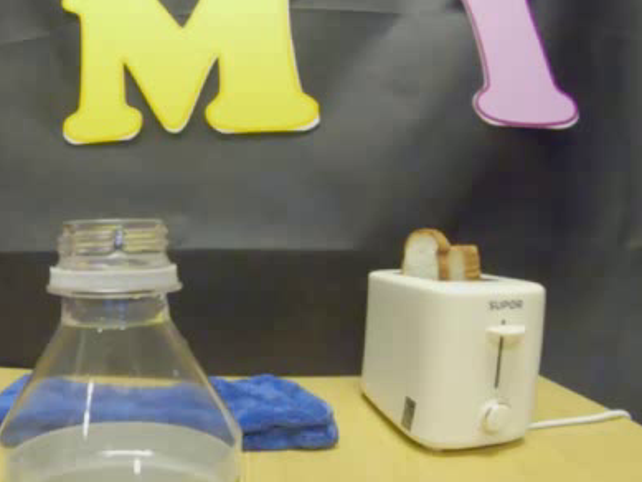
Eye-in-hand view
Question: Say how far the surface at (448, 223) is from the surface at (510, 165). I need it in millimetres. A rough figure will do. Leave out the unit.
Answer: 128

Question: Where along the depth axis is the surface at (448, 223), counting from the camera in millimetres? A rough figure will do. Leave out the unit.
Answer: 669

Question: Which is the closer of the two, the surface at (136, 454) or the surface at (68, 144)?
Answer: surface at (136, 454)

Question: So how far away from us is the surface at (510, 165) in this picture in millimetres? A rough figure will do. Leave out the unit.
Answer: 667

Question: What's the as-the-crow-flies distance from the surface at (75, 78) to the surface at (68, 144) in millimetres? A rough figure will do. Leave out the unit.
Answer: 119

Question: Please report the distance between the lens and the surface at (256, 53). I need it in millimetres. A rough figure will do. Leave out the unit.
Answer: 682

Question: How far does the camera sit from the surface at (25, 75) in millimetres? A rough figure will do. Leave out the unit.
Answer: 671

